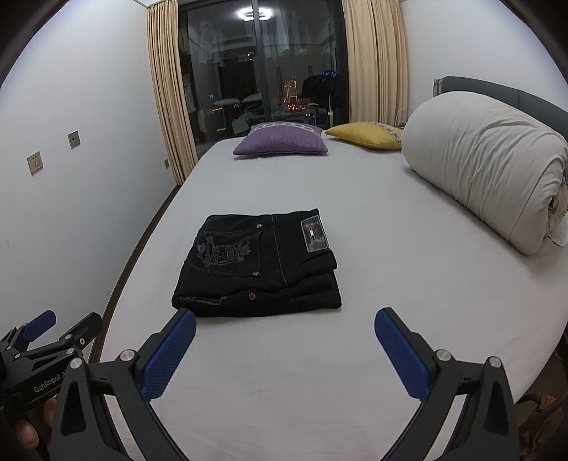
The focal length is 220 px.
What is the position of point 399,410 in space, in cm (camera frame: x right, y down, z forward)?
(16.3, 23.6, 21.0)

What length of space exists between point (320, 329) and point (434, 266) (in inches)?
11.68

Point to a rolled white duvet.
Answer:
(486,166)

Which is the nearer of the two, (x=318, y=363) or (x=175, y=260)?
(x=318, y=363)

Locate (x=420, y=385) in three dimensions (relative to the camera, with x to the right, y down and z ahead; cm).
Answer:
(5.4, 5.6, 6.1)

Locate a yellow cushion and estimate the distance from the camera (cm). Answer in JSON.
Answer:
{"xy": [365, 134], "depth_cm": 96.9}

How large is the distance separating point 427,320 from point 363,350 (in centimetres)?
13.5

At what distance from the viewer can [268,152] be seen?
0.935 meters

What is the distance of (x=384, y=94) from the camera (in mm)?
2192

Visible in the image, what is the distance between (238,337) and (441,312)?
37.0cm

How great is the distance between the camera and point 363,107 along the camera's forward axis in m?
2.340

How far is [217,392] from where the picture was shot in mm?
257

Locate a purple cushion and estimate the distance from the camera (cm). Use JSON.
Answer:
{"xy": [280, 141], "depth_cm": 90.9}

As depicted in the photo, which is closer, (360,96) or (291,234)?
(291,234)

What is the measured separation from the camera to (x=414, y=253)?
0.438 metres

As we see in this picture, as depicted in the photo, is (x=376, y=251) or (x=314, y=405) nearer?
(x=314, y=405)

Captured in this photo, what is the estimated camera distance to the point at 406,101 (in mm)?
2224

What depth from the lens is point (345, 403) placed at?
236 mm

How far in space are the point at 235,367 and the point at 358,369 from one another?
0.185 m

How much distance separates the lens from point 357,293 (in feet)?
1.250
